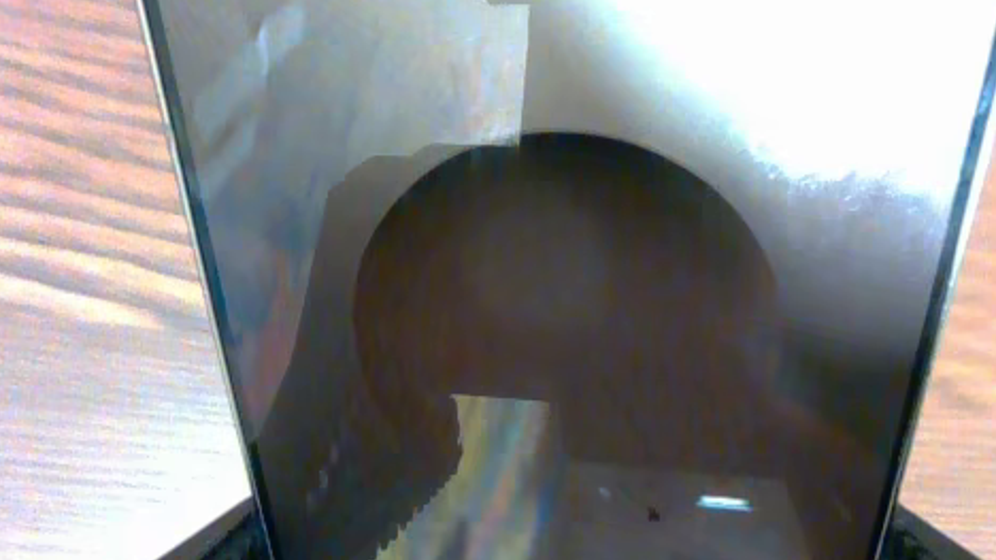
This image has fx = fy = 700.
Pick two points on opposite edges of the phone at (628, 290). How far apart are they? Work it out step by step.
True span ≈ 8.3 cm
Edge pixels: (209, 290), (948, 290)
Span in the image = 948 − 209 = 739 px
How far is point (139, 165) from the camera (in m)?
0.220
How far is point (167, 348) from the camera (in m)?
0.221
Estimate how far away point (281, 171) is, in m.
0.073
